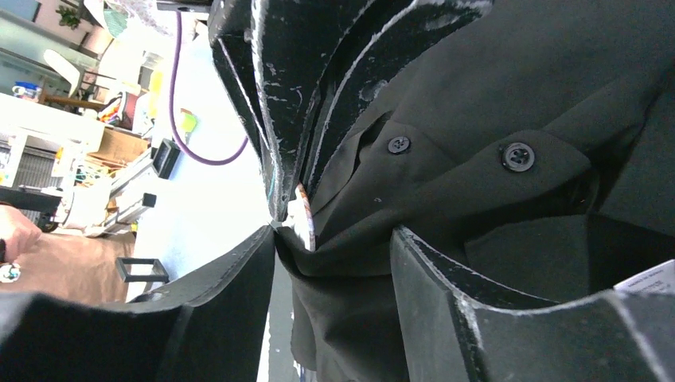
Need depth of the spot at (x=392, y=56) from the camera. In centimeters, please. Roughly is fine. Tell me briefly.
10 centimetres, roughly.
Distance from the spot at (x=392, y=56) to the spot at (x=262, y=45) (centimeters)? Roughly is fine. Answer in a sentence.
The distance is about 4 centimetres.
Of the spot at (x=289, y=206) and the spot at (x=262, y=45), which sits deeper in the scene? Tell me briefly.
The spot at (x=289, y=206), I'd say.
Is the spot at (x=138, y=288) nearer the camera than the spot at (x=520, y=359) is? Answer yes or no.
no
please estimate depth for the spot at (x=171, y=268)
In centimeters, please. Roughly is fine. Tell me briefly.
60 centimetres.
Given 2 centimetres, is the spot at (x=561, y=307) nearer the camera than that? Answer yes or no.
no
